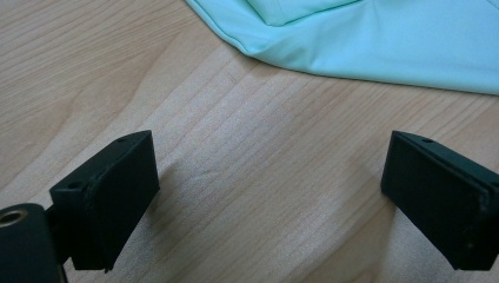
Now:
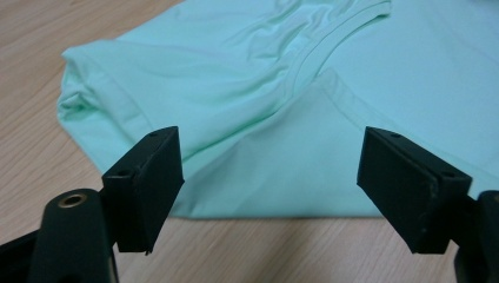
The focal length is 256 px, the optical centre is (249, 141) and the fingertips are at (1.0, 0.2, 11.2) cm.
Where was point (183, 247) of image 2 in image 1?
[299, 98]
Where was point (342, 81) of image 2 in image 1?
out of view
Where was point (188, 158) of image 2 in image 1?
[303, 20]
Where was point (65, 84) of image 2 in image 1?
out of view
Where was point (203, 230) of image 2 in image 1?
[322, 86]
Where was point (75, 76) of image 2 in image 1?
out of view
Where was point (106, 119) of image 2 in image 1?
out of view
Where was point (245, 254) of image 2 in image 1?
[372, 114]
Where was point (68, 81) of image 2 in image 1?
out of view
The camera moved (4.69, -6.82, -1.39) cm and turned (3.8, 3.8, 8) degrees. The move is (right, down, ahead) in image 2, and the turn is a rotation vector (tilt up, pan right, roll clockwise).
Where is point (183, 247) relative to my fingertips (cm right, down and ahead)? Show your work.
In image 1: (299, 98)
Lens distortion: small
Without the rotation = (299, 98) rotated by (-3.8, -3.8, -8) degrees = (276, 110)
Shift in y = 110 - 247 = -137 px
Pixels from centre = 110 - 141 = -31 px
Depth = (focal length · move down - pixels from centre · move ahead) / shift = (256 · (-6.82) - (-31) · (-1.39)) / (-137) = (-1745.92 - 43.09) / (-137) = -1789.01 / (-137) = 13.1 cm
Right of the camera = (x - centre x) · depth / focal length = (183 - 249) · 13.1 / 256 = -3.4 cm
Down from the camera = (y - centre y) · depth / focal length = (247 - 141) · 13.1 / 256 = 5.4 cm
Offset = (right, down, depth) - fingertips = (-3.4, 5.4, 13.1) - (1.0, 0.2, 11.2) = (-4.4, 5.2, 1.9) cm
If I closed now, would that point be between the fingertips? no
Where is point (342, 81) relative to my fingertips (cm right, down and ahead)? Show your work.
In image 1: out of view, so can't triangulate
Estimated depth ≈ 18.3 cm
Right of the camera = (x - centre x) · depth / focal length = (342 - 249) · 18.3 / 256 = 6.6 cm
Down from the camera = (y - centre y) · depth / focal length = (81 - 141) · 18.3 / 256 = -4.3 cm
Offset = (right, down, depth) - fingertips = (6.6, -4.3, 18.3) - (1.0, 0.2, 11.2) = (5.6, -4.5, 7.1) cm
If I closed now, would that point be between the fingertips? no
